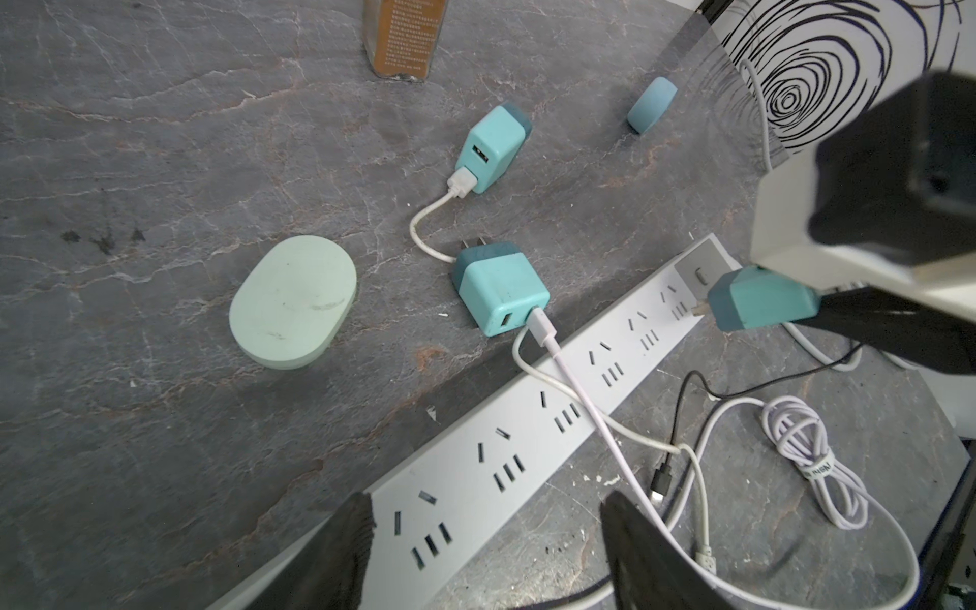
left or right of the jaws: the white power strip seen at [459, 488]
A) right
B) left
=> B) left
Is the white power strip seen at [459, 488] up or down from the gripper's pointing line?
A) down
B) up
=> A) down
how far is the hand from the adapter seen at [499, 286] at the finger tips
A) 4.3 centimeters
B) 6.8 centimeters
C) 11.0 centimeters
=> C) 11.0 centimeters
